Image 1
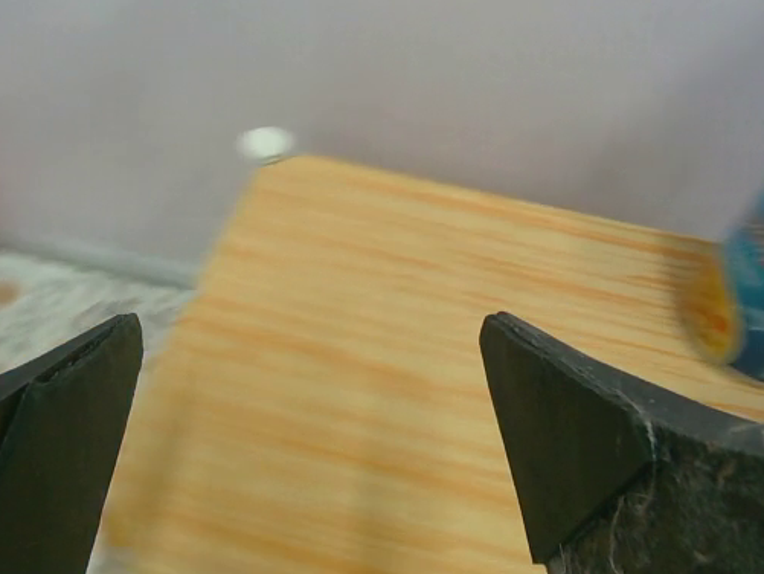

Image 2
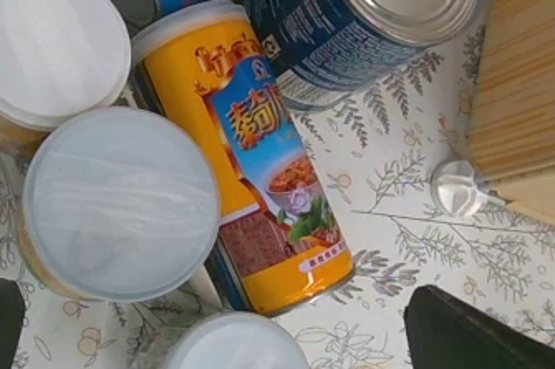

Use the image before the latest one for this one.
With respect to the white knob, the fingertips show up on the right side of the frame.
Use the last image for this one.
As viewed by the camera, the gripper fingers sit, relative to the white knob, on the left.
